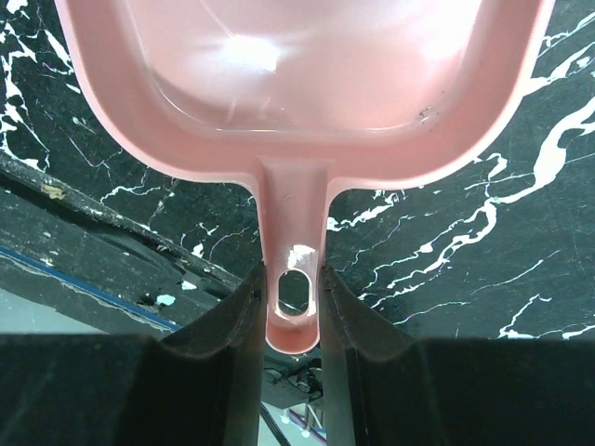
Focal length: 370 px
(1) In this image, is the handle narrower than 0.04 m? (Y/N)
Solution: Y
